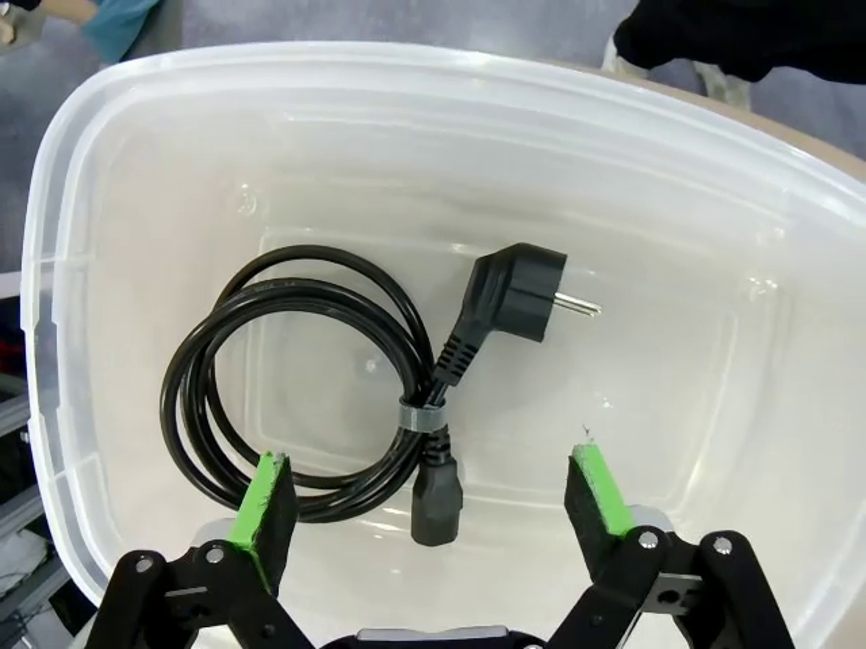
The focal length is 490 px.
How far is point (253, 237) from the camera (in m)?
0.220
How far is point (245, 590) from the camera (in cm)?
8.3
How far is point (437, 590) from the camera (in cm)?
27.0
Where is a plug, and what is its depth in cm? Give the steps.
Position in the image: (512, 294)
Edge pixels: (476, 261), (513, 334)
Span in the image = sqrt((513 - 476)^2 + (334 - 261)^2) = 82 px
Actual span ≈ 3.2 cm
Distance from the camera = focal length * actual span / span in the image = 490 * 3.2 / 82 = 19.1 cm
